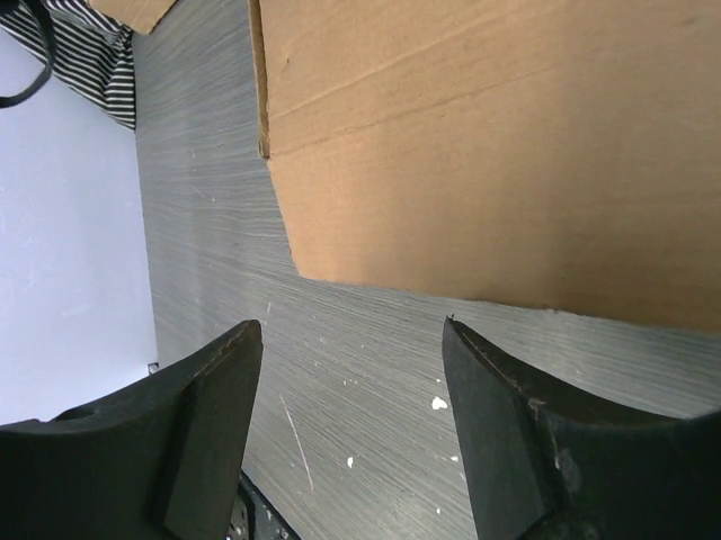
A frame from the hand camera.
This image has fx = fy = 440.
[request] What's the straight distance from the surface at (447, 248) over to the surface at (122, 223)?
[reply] 68.5cm.
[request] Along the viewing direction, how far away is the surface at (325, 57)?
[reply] 16.6cm.
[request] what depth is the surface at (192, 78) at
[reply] 44.1cm.
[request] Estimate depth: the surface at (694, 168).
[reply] 8.3cm.
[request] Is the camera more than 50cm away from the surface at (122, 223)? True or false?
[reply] True.
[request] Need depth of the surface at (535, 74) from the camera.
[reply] 10.4cm.
